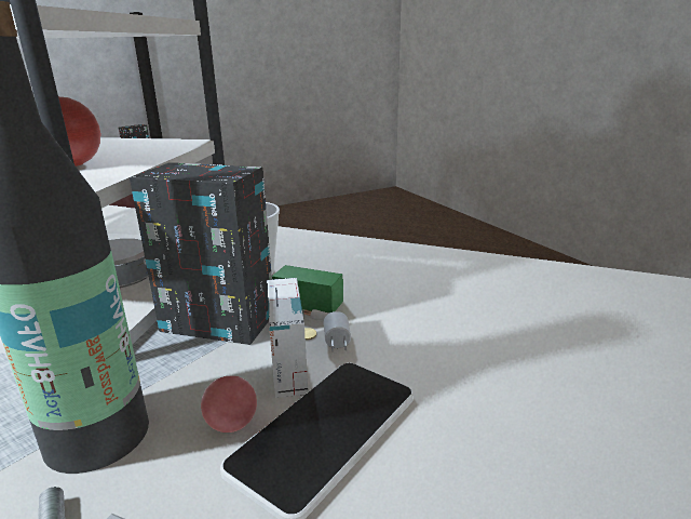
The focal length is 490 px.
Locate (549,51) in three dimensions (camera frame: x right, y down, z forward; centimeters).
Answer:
(106.7, -108.9, 257.0)

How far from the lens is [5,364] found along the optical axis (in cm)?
47.2

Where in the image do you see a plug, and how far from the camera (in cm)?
(337, 330), 48.0 cm

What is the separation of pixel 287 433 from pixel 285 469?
0.035m

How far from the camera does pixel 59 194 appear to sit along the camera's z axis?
29.0cm

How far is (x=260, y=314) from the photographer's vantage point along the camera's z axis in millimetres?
514

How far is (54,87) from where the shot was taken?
36.9cm

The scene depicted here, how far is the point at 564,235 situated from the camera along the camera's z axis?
2.720 metres

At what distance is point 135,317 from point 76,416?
0.197 metres

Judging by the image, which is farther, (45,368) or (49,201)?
(45,368)

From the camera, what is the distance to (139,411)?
37.4 cm

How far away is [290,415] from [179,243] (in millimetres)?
197

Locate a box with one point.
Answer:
[205, 249]

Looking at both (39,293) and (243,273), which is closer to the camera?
(39,293)

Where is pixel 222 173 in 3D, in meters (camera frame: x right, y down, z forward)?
(-0.116, -0.081, 0.463)

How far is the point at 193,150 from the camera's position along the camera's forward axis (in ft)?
1.988

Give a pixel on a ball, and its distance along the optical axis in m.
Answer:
(229, 403), 0.364 m

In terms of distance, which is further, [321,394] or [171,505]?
[321,394]

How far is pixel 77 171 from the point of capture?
310 millimetres

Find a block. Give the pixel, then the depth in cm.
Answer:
(315, 288), 54.5 cm

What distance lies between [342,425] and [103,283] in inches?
7.93
